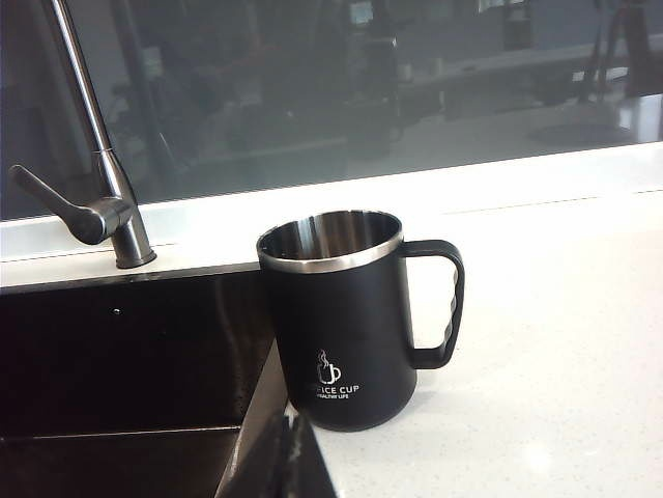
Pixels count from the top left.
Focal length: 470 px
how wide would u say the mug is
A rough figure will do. 108 millimetres
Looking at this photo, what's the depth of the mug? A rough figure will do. 243 millimetres
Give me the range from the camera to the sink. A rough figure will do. 549 millimetres
